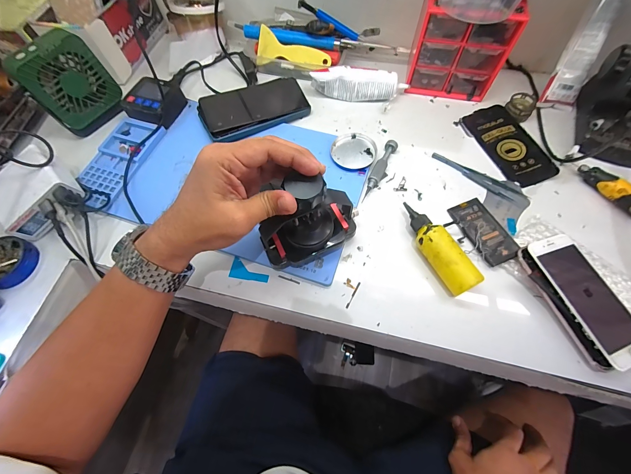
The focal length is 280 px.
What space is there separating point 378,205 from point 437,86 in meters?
0.260

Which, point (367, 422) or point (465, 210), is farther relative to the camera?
point (367, 422)

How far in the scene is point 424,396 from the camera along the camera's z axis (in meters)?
0.912

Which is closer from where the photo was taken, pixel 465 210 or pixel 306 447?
pixel 465 210

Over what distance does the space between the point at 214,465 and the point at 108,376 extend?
0.234m

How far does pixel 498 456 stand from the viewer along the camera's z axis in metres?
0.360

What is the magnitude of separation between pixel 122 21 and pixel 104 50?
64 millimetres

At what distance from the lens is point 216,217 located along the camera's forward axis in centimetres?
22.3

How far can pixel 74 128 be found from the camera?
422mm

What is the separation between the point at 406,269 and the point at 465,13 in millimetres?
335

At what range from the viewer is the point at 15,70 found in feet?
1.151

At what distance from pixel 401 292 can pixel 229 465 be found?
336mm

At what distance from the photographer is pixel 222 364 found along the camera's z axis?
18.76 inches

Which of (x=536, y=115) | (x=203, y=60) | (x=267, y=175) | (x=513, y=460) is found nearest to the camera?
(x=267, y=175)

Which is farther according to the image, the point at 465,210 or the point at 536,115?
the point at 536,115

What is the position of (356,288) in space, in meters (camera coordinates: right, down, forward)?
(0.048, 0.059, 0.325)

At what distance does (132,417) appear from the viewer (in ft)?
2.994

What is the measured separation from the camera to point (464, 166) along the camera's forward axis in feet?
1.298

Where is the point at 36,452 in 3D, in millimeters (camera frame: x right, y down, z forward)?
(-226, 174, 227)

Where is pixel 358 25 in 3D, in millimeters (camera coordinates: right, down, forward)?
(73, -354, 471)

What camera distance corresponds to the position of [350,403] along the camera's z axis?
526 mm

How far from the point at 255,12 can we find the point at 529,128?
490 mm

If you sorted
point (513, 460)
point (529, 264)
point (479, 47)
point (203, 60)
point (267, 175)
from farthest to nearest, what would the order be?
point (203, 60) → point (479, 47) → point (513, 460) → point (529, 264) → point (267, 175)
